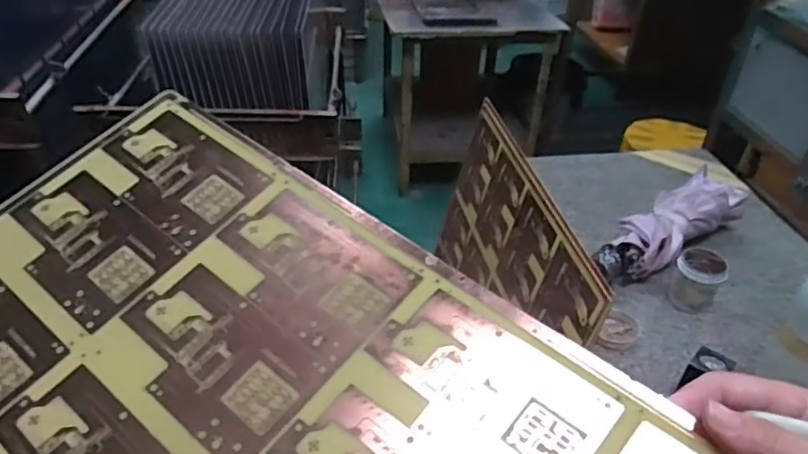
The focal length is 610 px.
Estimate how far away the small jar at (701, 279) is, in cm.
75.4
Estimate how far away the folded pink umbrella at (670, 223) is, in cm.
82.9
